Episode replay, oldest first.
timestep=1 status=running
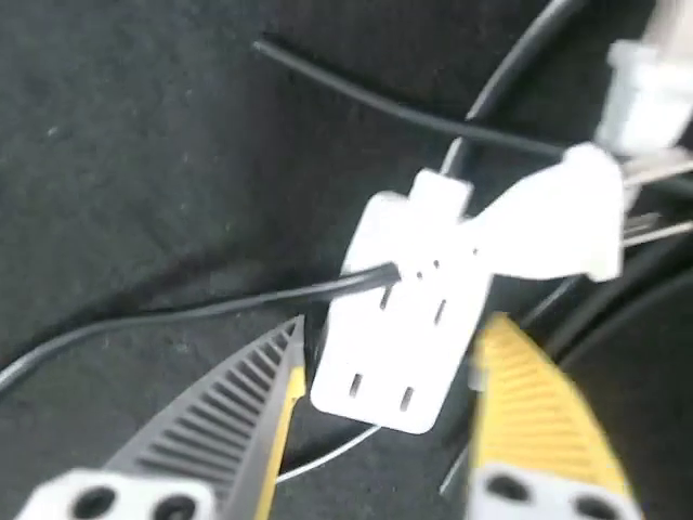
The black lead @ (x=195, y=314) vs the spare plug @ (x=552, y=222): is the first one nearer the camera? No
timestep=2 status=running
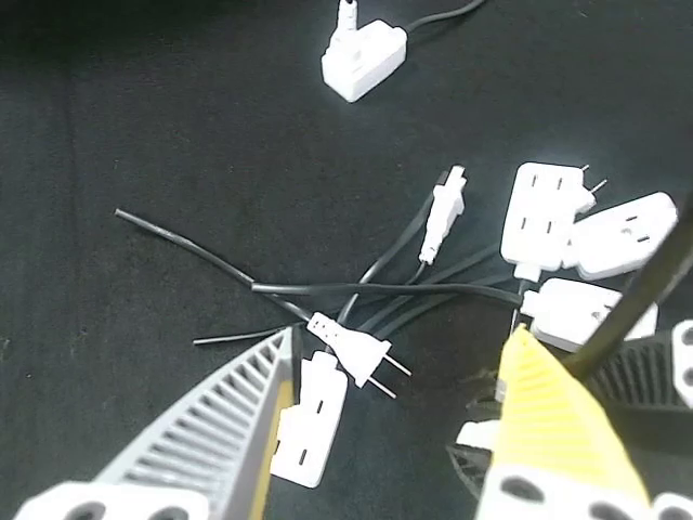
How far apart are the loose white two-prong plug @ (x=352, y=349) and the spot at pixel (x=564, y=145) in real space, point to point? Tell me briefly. That's roughly 18 cm.
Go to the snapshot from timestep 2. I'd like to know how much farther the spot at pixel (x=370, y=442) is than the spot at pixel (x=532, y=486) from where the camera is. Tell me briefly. I'd say 15 cm.
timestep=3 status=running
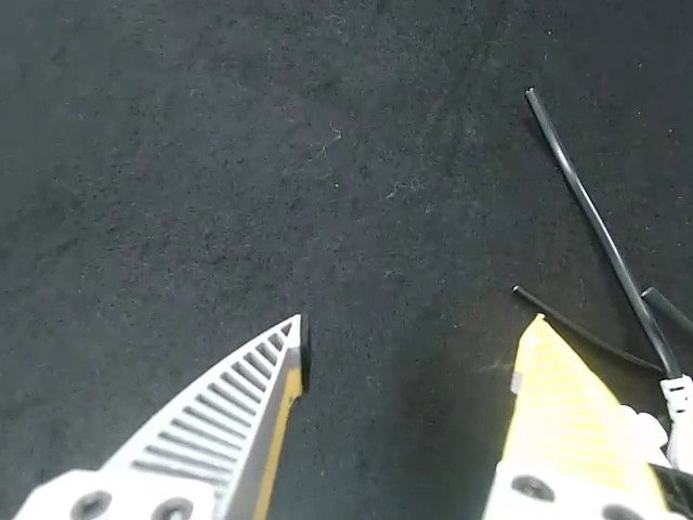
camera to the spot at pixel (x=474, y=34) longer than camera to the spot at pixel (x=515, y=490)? Yes
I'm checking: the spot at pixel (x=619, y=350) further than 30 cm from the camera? No
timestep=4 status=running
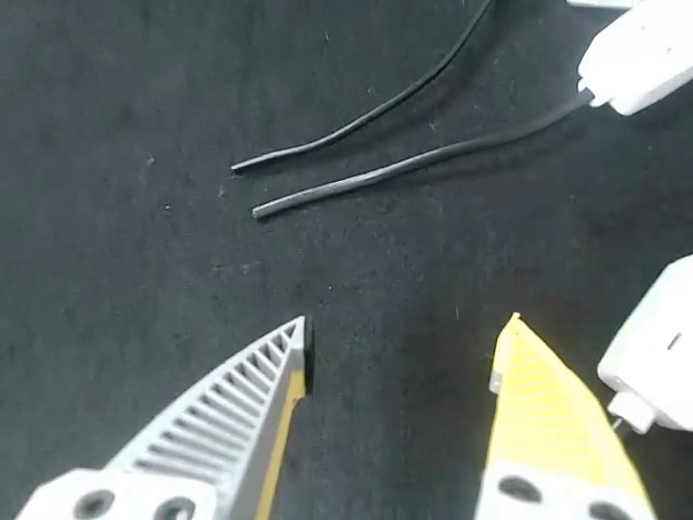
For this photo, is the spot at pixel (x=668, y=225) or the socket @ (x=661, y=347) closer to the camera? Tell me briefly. The nearer one is the socket @ (x=661, y=347).
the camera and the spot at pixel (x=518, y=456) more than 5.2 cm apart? Yes
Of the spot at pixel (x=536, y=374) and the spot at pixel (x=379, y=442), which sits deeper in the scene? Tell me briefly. My answer is the spot at pixel (x=379, y=442).
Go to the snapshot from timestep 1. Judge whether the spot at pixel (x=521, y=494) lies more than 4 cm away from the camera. Yes
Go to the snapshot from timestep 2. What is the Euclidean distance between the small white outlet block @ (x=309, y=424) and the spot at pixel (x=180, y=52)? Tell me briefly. Close to 26 cm.
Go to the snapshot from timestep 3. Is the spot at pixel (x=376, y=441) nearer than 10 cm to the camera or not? No
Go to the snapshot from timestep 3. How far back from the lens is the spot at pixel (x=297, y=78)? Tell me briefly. Close to 22 cm.
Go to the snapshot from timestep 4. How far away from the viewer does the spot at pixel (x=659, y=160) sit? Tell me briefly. I'd say 18 cm.
